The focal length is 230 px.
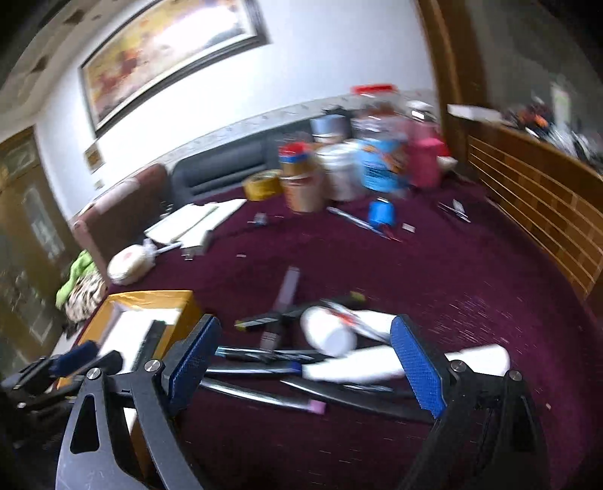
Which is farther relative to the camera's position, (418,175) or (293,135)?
(293,135)

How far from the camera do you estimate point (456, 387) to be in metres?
0.056

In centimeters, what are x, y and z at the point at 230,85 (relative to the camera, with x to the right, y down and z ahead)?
(-53.2, -124.9, 131.3)

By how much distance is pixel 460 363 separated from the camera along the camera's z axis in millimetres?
66

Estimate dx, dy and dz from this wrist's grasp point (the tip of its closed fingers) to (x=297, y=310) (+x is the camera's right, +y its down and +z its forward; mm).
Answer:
(-8, 27, 132)

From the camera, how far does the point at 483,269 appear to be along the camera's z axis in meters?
0.242

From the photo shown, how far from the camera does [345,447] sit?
139mm

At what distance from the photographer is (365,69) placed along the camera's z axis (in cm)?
121.3

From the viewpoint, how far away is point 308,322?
0.223m

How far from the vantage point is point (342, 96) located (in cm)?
135.5

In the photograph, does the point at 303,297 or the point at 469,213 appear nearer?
the point at 303,297

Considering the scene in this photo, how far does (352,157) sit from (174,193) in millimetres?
1557

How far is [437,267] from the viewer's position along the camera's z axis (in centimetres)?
27.2

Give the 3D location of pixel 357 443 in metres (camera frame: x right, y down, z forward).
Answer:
(0.045, 0.154, 0.140)

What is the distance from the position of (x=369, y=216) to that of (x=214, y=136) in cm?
164.4

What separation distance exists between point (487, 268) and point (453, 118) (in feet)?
4.629

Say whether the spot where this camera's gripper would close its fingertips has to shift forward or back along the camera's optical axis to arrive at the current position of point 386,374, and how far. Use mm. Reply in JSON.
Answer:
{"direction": "forward", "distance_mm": 36}

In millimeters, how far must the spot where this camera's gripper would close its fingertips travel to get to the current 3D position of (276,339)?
110

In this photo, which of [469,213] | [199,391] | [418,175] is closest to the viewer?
[199,391]

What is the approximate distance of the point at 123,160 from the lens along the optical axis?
5.204 feet

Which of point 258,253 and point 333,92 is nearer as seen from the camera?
point 258,253

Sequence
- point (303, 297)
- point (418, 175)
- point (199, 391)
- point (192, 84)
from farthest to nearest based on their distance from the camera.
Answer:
point (192, 84)
point (418, 175)
point (303, 297)
point (199, 391)

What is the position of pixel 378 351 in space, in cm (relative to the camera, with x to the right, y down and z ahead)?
(6.6, 8.4, 18.2)

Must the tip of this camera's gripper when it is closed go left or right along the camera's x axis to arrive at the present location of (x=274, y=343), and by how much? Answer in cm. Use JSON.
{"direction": "left", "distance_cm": 3.0}

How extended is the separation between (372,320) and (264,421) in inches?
5.61

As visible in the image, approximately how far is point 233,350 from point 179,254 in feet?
1.075

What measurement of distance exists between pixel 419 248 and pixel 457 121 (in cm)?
135.3
